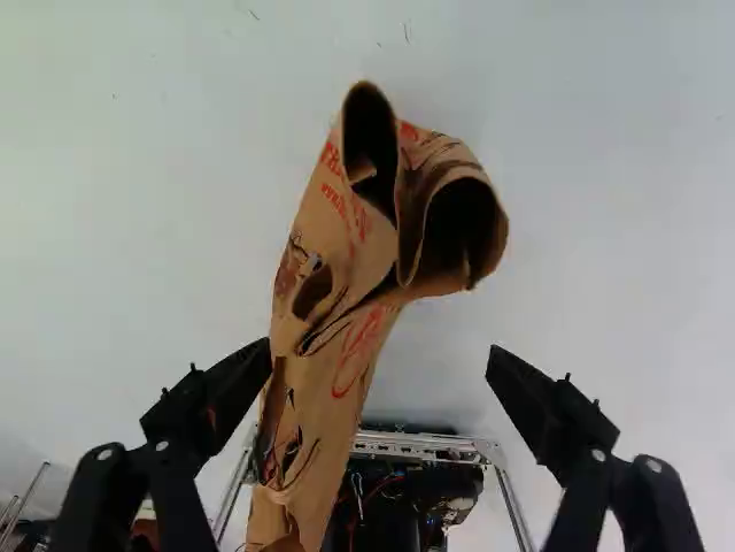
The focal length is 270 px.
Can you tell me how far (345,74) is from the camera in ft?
0.993

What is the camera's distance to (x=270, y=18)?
0.912ft

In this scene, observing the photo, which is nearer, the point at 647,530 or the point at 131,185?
the point at 647,530

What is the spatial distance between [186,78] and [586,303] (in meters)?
0.647

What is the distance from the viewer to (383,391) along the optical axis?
1.930 feet

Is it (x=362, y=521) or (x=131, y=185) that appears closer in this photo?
(x=131, y=185)

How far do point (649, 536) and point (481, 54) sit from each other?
39.2 cm

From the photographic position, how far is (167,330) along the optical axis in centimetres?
51.1

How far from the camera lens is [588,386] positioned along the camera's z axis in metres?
0.570

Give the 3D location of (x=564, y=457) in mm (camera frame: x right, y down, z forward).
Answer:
(76, 68, 109)

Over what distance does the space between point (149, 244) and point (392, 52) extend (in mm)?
430

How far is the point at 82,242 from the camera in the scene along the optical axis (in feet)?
1.368

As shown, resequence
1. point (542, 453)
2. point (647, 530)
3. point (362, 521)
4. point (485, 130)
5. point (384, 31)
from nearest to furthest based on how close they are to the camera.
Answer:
point (647, 530)
point (542, 453)
point (384, 31)
point (485, 130)
point (362, 521)

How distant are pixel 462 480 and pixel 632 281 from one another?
0.496 meters

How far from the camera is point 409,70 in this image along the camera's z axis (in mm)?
300

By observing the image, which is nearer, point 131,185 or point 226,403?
point 226,403

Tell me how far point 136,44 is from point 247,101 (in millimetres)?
129

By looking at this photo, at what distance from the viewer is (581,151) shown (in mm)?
338

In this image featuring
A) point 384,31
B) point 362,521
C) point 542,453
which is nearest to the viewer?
point 542,453

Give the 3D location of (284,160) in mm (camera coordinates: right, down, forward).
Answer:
(-121, -164, 350)

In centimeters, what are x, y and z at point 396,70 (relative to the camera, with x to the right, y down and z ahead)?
(2.1, -24.1, 30.0)

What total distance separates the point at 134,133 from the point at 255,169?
0.153 m

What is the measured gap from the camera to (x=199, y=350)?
53.7 centimetres
